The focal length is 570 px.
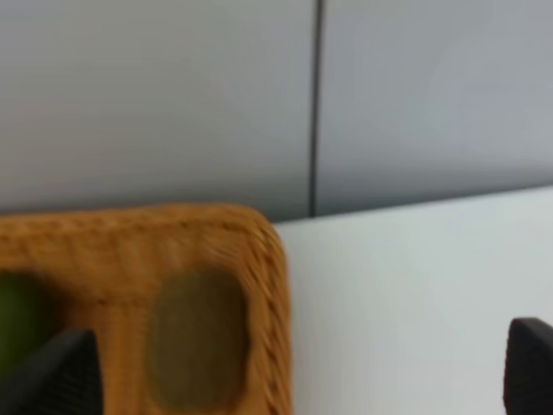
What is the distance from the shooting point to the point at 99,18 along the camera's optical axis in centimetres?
24.7

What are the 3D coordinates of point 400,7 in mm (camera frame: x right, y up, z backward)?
(54, 87, -251)

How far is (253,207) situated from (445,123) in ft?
0.466

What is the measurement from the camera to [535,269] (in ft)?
1.182

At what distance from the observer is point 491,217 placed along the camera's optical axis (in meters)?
0.376

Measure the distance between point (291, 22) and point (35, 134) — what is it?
0.153m

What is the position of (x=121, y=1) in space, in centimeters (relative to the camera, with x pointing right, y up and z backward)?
(-6.4, 8.5, -23.9)

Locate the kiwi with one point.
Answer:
(195,342)

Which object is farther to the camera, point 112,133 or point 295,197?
point 295,197

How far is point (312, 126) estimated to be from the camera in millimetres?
322

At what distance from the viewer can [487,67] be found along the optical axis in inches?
11.39

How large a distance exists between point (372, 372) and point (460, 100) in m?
0.163

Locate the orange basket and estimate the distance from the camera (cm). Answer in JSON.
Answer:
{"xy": [265, 261], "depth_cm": 31.2}

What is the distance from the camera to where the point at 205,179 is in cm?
36.3

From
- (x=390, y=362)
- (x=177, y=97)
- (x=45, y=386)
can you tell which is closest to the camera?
(x=45, y=386)

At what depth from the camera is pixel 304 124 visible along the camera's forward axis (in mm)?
319

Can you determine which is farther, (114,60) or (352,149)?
(352,149)

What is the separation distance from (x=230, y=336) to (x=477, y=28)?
0.203 meters

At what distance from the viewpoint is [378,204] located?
1.341 ft
